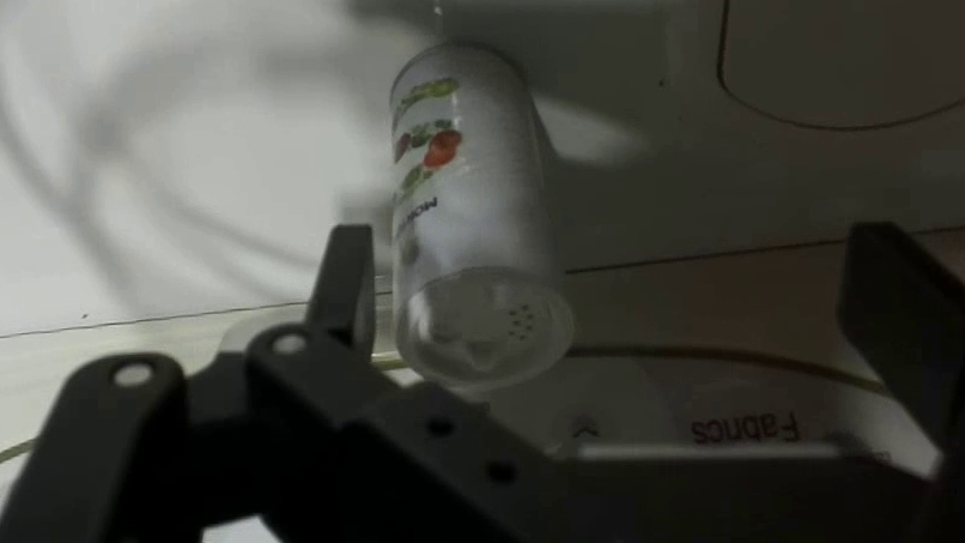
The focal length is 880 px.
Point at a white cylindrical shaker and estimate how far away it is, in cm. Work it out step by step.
Pixel: (468, 188)
Edges: (391, 230), (549, 204)
Apparent size = √((549 - 391)² + (230 - 204)²) = 160 px
Actual size ≈ 3.8 cm
Distance = focal length × actual size / apparent size = 880 × 3.8 / 160 = 20.9 cm
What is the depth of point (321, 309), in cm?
12.7
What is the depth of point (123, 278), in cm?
30.1
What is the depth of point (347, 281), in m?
0.133
